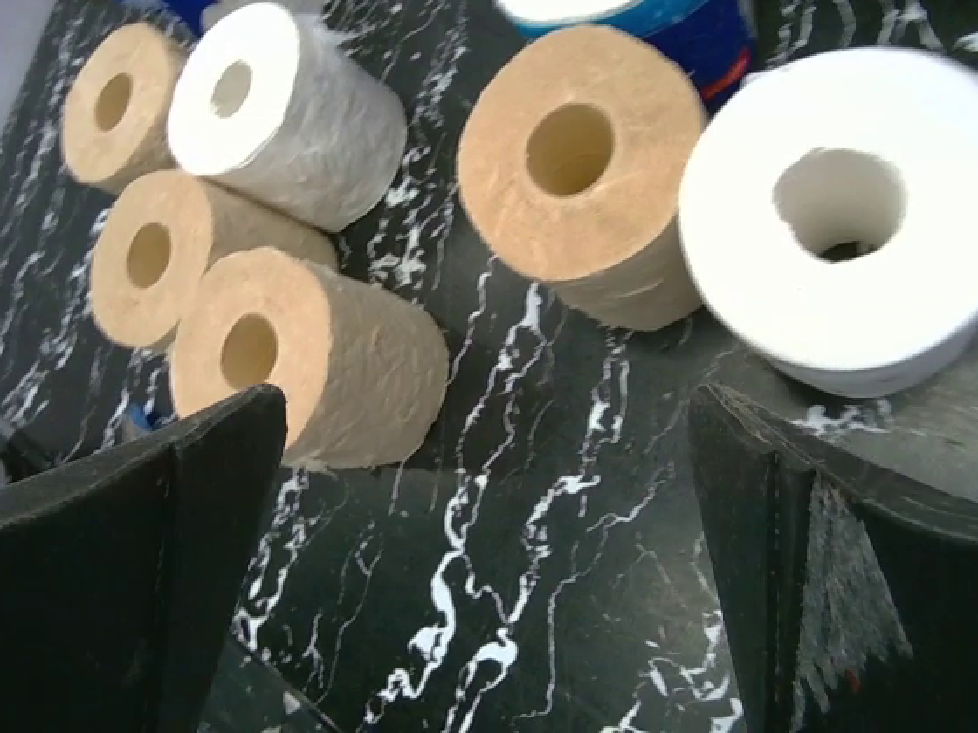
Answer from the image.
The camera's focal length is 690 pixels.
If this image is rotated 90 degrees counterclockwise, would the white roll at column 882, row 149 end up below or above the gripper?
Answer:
Above
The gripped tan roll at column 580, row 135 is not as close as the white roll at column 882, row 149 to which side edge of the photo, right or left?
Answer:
Right
